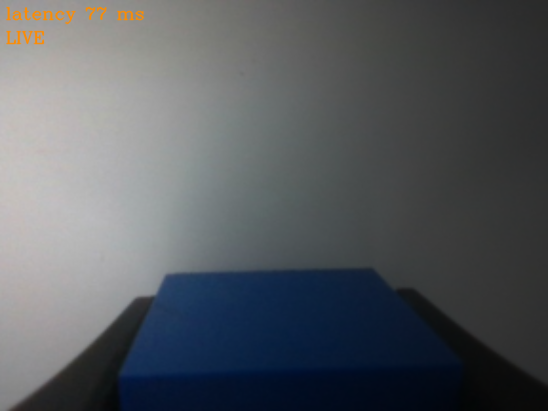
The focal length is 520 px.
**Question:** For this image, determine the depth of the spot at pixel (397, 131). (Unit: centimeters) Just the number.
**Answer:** 15.1

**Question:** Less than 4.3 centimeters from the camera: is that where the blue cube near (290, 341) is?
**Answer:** no

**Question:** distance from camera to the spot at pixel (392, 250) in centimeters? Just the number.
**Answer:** 15.4

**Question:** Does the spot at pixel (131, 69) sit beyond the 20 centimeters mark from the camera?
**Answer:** no

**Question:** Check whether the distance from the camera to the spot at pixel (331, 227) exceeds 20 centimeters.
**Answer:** no

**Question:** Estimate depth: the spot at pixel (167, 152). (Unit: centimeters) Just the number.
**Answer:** 14.5

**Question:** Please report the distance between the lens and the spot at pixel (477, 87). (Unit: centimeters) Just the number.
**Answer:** 15.2

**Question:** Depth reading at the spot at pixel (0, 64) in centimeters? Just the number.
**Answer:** 13.8

